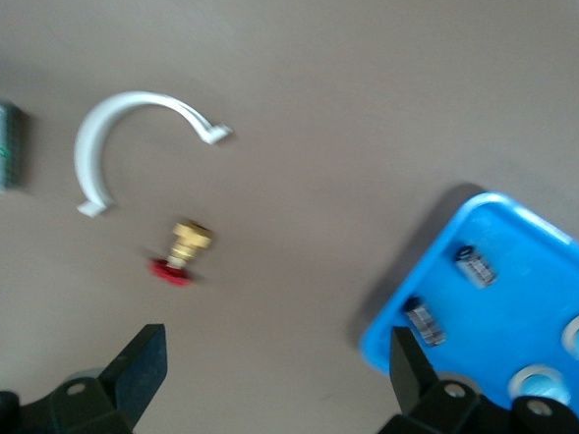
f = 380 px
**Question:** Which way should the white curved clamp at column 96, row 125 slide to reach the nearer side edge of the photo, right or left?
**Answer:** left

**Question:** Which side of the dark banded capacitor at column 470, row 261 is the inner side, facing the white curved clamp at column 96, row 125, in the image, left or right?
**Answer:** left

